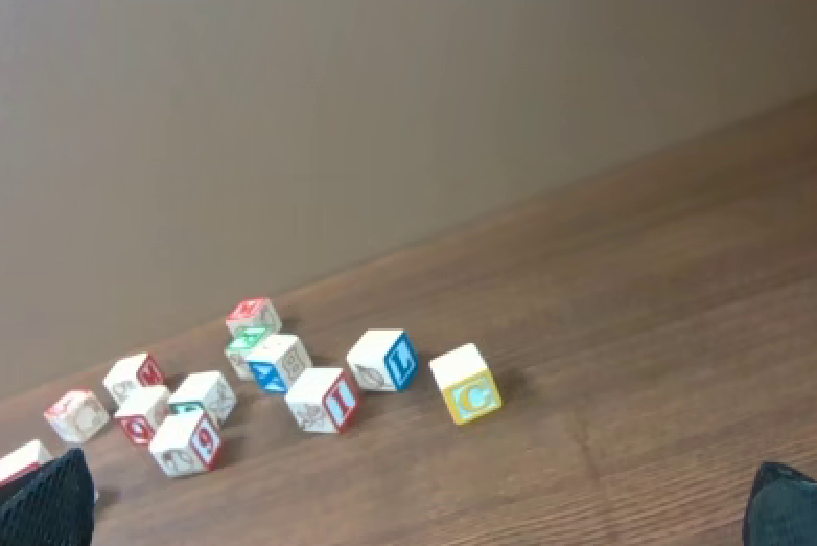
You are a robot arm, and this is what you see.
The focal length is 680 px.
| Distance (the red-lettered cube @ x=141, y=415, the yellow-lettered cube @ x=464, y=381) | 25.1 cm. |
